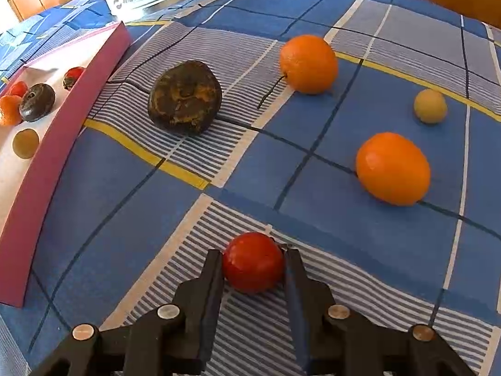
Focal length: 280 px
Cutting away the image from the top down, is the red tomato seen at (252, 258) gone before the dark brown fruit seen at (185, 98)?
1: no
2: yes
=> 1
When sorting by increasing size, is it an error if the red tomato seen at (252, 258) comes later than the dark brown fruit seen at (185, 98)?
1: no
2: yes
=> 2
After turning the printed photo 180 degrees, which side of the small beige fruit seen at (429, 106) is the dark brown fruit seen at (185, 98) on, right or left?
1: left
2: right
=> 2
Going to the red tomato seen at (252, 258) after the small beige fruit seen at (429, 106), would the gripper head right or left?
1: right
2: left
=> 2
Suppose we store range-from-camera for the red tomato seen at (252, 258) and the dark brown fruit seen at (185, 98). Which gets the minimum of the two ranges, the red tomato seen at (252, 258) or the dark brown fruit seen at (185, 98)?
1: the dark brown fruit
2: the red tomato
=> 2
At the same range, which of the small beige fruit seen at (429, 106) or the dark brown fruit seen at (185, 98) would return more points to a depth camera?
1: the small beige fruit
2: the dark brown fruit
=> 2
